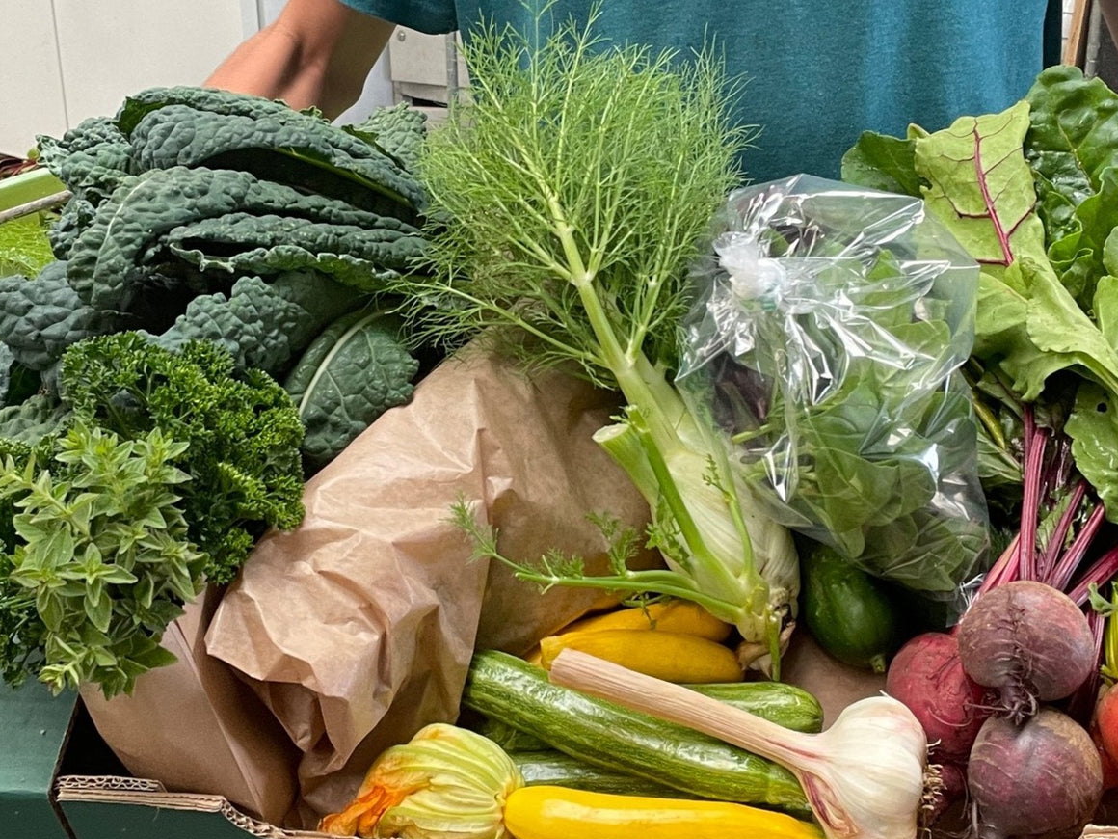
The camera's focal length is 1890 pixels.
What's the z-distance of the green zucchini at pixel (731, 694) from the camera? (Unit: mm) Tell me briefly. Around 956 millimeters.
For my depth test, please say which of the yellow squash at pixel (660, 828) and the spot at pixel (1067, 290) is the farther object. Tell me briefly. The spot at pixel (1067, 290) is further.
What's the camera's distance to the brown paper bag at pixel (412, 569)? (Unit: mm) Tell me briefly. The camera is 917 millimeters from the brown paper bag at pixel (412, 569).
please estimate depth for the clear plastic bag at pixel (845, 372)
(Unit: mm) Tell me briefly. I'd estimate 951 millimeters.
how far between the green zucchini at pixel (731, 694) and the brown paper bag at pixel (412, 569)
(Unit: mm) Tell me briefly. roughly 174 millimeters
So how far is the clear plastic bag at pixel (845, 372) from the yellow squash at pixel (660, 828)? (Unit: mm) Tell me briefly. The distance is about 244 millimeters.
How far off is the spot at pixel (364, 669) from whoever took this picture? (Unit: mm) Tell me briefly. The depth is 884 millimeters.
